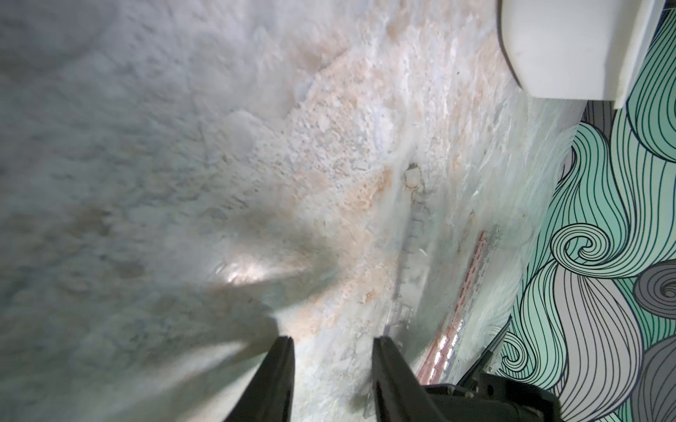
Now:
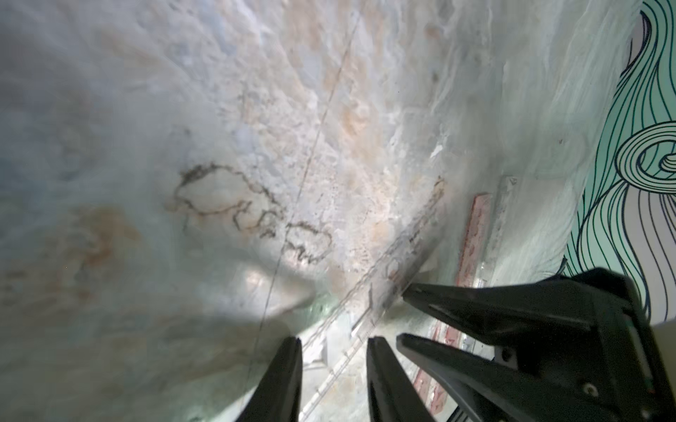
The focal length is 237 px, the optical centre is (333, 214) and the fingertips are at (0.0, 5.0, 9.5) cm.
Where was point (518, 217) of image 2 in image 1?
[495, 263]
